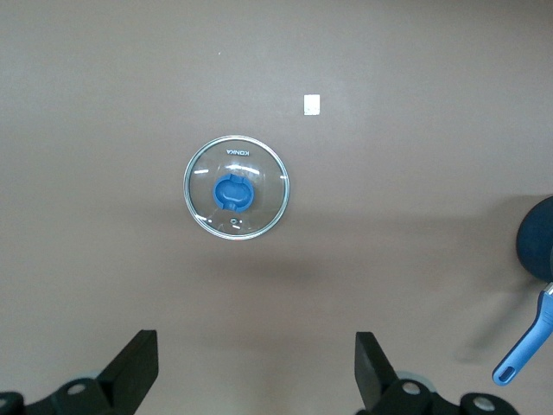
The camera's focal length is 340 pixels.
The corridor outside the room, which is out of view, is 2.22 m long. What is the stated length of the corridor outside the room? 2.22 m
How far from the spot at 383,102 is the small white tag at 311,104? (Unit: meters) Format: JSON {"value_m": 0.113}
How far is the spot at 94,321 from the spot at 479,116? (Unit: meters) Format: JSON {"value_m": 0.749}
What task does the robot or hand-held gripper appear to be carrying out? Possibly handling cookware
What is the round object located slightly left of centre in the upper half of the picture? A glass lid
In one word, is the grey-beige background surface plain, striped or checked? Plain
